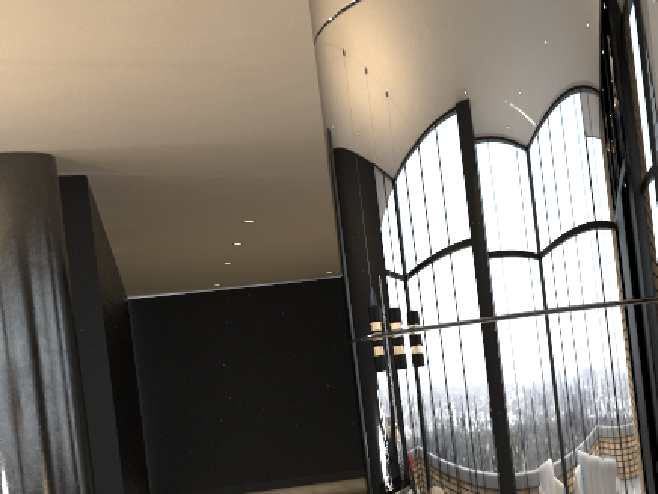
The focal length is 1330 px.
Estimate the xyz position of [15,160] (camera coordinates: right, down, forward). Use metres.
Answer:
(-1.58, -0.43, 6.93)

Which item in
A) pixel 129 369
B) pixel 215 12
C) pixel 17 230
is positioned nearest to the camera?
pixel 215 12

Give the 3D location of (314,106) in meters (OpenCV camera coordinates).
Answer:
(-0.07, -0.68, 6.61)

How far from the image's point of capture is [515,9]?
218 cm

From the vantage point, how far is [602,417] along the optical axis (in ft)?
6.87

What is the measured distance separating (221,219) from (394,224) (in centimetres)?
829

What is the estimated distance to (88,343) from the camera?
770 centimetres

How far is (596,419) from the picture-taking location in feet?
6.88

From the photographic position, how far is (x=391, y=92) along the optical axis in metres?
2.34

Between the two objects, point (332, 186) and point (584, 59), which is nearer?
point (584, 59)

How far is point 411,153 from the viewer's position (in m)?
2.30

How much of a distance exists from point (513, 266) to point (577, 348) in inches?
6.6

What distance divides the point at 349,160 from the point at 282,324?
15.5 m

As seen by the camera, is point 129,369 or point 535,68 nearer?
point 535,68

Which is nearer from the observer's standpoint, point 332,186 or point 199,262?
point 332,186

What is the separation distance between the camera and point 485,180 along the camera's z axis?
2191mm

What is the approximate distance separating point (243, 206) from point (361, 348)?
7476 mm

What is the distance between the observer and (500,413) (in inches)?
85.3

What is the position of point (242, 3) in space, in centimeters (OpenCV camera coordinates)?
(-30, -83, 474)

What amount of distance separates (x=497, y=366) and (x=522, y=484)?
198mm

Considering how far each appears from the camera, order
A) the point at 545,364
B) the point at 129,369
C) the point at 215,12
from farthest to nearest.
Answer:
the point at 129,369
the point at 215,12
the point at 545,364

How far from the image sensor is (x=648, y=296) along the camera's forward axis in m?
2.12

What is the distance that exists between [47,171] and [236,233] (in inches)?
182
